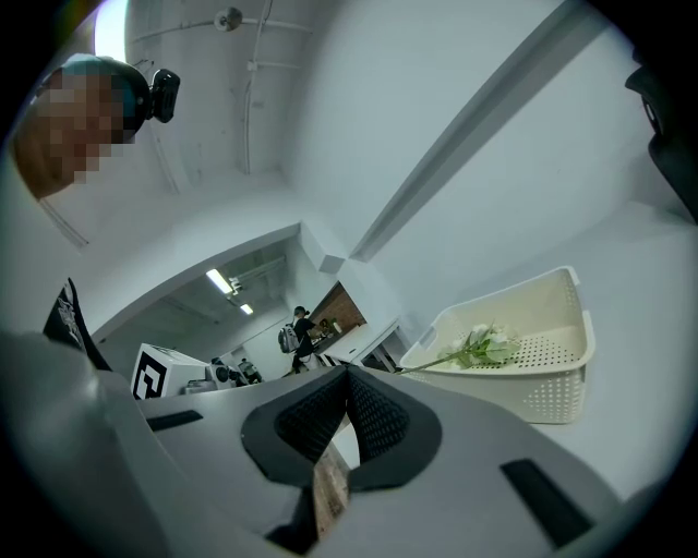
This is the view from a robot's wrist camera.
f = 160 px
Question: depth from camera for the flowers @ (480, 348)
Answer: 0.30 m

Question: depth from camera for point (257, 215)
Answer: 1.55 m

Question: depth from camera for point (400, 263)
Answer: 1.35 m

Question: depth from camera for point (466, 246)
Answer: 0.88 m

